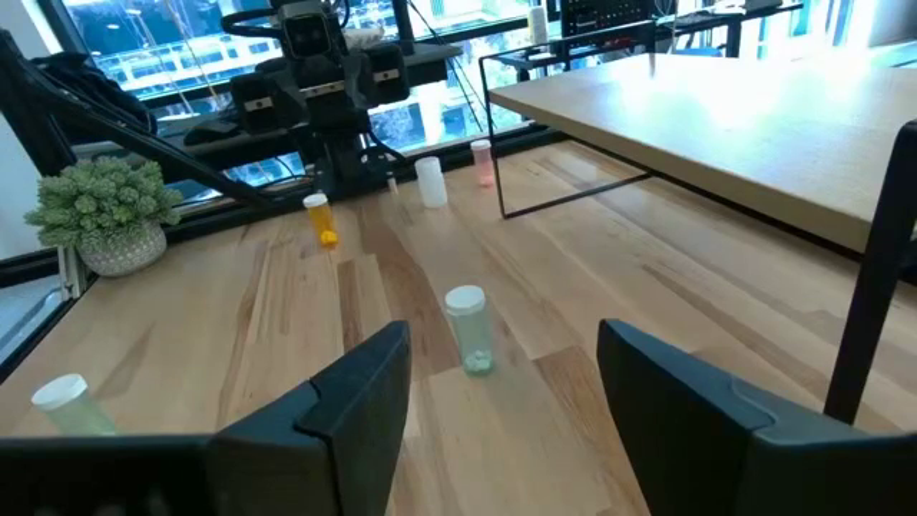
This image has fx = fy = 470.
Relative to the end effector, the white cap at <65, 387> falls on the left.
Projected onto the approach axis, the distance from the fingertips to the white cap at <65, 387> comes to 6 in.
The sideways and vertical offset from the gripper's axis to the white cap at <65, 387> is 11 in left and 5 in down.
